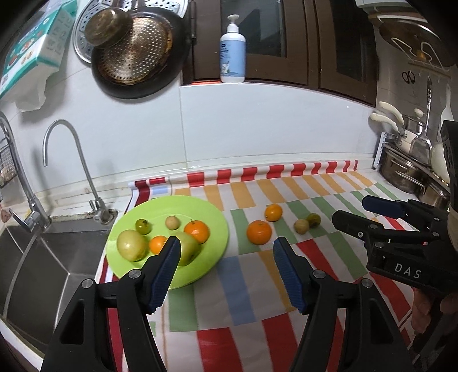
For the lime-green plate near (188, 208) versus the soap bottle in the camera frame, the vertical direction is down.
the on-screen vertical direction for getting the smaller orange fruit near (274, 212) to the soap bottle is up
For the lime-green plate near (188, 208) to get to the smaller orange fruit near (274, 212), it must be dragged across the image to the right.
